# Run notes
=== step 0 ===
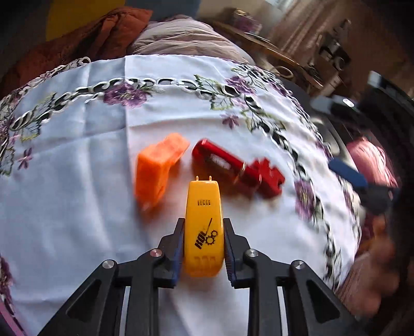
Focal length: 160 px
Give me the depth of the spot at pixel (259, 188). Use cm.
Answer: 16.7
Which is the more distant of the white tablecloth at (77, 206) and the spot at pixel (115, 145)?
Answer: spot at pixel (115, 145)
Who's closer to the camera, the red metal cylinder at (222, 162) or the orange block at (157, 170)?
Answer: orange block
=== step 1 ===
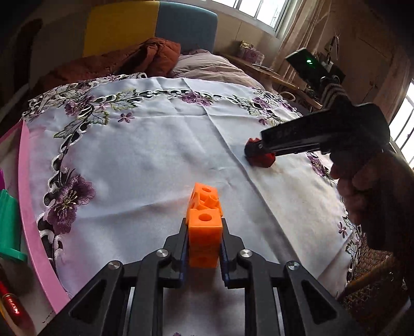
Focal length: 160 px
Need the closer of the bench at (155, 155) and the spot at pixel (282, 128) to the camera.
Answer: spot at pixel (282, 128)
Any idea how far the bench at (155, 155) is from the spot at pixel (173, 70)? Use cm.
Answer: 50.2
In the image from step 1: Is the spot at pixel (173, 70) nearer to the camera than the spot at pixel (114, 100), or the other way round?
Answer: spot at pixel (114, 100)
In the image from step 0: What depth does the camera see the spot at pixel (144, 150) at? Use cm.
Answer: 10.1
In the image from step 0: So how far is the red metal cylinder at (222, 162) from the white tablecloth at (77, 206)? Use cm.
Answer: 13.5
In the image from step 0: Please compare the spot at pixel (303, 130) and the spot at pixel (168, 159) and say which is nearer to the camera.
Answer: spot at pixel (168, 159)
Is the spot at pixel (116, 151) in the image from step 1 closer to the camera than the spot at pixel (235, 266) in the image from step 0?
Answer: nope
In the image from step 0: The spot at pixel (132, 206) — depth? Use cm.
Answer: 11.8
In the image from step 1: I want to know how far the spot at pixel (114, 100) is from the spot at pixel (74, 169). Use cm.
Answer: 16.2
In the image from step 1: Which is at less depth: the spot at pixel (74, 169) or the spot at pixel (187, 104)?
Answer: spot at pixel (74, 169)
